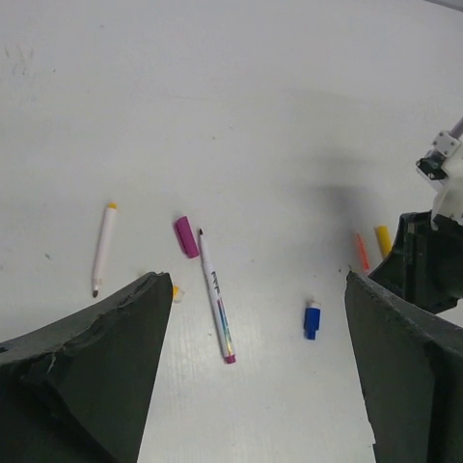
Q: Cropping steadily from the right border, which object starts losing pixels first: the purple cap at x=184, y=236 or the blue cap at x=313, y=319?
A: the blue cap
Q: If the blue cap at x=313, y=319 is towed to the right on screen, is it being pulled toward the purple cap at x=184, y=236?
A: no
